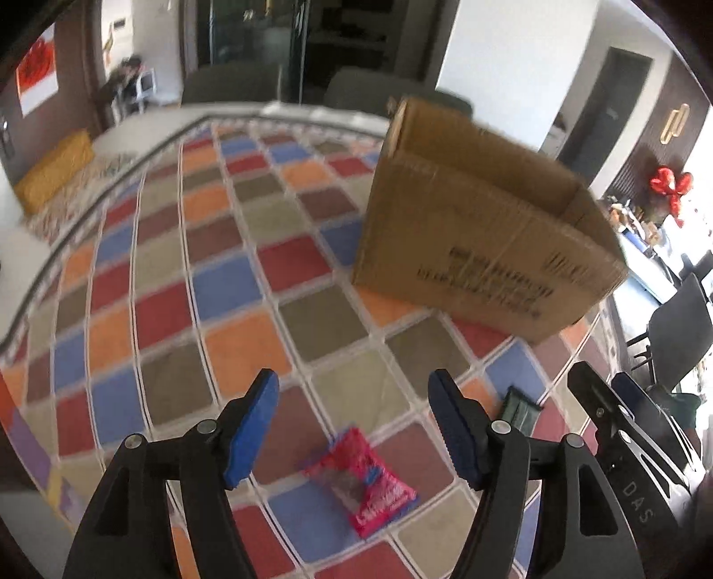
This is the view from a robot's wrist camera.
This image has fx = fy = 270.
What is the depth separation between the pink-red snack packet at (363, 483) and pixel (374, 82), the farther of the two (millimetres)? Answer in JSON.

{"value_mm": 335}

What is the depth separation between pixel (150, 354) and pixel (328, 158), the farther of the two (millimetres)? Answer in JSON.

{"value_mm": 199}

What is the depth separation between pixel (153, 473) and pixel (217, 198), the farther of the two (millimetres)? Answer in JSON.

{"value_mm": 267}

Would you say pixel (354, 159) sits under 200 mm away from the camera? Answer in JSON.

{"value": false}

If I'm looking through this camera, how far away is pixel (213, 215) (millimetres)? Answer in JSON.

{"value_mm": 304}

